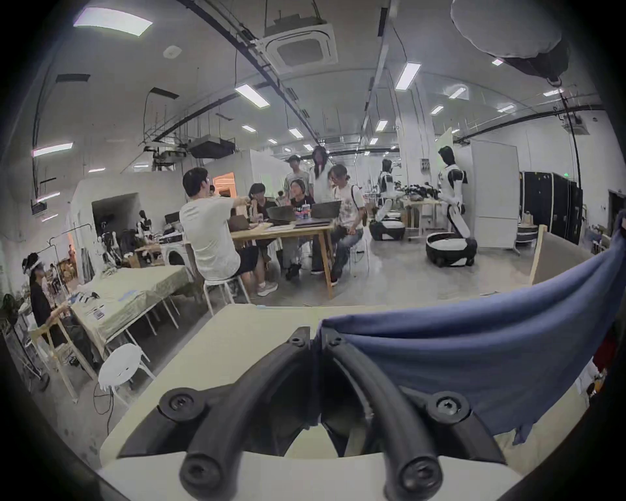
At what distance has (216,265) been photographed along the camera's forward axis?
1344mm

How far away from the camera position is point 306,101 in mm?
5628

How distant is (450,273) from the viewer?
185.2 centimetres

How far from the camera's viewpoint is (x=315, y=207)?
5.713 ft

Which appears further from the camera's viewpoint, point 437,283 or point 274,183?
point 274,183

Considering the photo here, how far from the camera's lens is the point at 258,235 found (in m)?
1.605

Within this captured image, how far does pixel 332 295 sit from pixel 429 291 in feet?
3.322

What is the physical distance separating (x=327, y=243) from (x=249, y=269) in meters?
0.948

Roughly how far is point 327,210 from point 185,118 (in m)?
4.812

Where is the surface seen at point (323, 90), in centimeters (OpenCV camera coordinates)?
(36.0, -562.2, 490.2)

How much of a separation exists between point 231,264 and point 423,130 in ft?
19.434

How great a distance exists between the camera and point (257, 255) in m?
1.813

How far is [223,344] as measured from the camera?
70.1 cm

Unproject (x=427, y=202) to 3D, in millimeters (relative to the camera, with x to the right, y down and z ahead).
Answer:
(2063, -881, 2885)

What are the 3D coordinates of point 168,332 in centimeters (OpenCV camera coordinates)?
(-150.2, 84.9, 141.6)

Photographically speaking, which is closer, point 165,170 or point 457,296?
point 457,296

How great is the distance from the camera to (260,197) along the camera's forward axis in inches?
95.26

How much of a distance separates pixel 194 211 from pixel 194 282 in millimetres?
786

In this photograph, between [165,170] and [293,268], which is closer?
[293,268]

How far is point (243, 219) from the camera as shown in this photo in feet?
5.923

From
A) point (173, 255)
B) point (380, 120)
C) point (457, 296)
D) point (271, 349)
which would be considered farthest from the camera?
point (380, 120)

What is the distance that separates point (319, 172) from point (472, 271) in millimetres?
2448

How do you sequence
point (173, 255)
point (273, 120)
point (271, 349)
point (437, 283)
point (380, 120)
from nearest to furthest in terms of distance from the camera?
point (271, 349)
point (437, 283)
point (173, 255)
point (380, 120)
point (273, 120)
